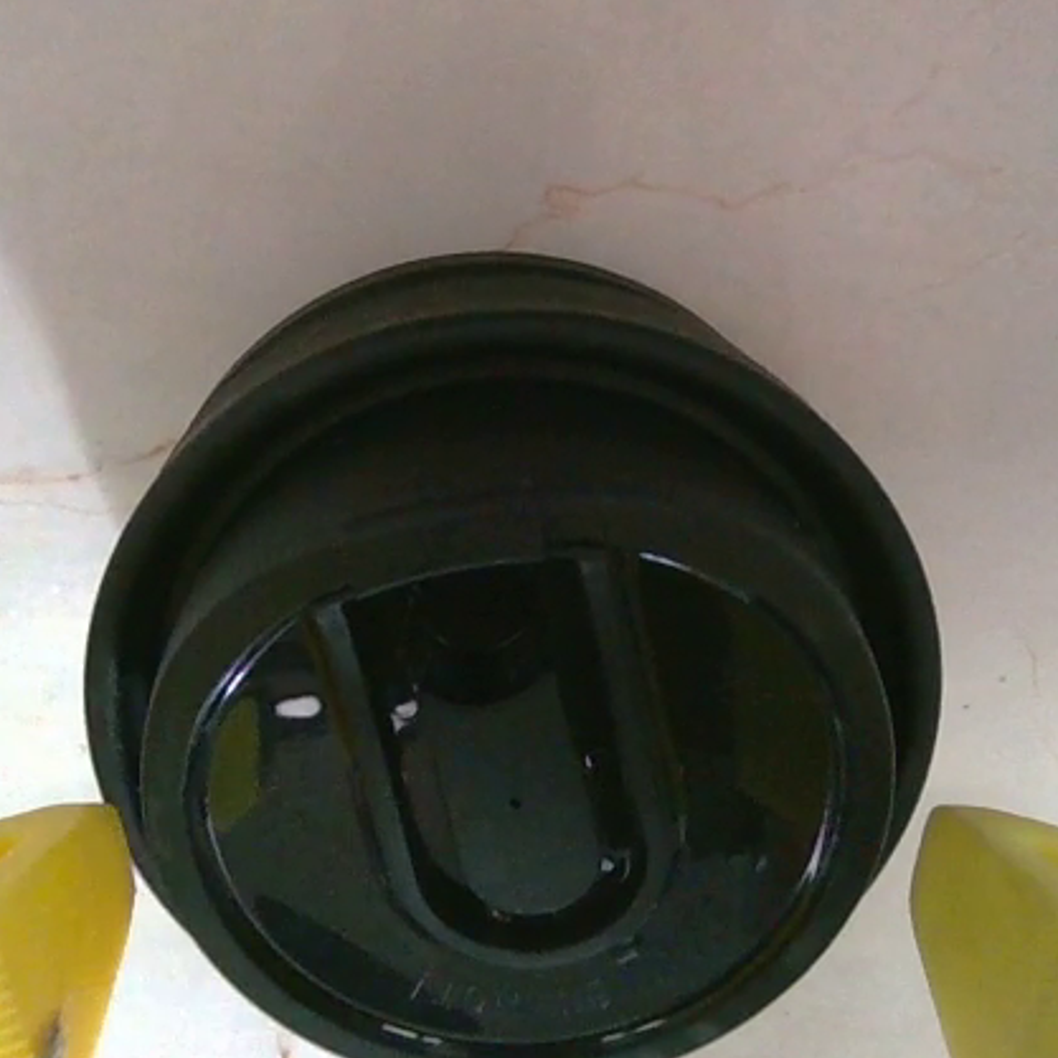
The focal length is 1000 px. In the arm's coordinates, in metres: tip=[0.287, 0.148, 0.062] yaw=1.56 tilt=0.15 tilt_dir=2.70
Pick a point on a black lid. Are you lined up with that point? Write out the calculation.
Black lid: at (516, 706)
Spot straight below the gripper: (524, 858)
Offset right in the picture: about -0.001 m
Offset up in the picture: about 0.017 m
Picture right, in the arm's axes = (cos(yaw), sin(yaw)) = (cos(1.56), sin(1.56)) = (0.011, 1.000)
Picture up, in the arm's axes = (-sin(yaw), cos(yaw)) = (-1.000, 0.011)
Move = offset right * picture right + offset up * picture up = -0.001 * (0.011, 1.000) + 0.017 * (-1.000, 0.011) = (-0.017, -0.001) m
Goal = tip + move = (0.287, 0.148) + (-0.017, -0.001) = (0.270, 0.147) m
Length of the move = sqrt((-0.017)^2 + (-0.001)^2) = 0.017 m
Lined up (within 0.02 m)? 0.017 < 0.02, so yes
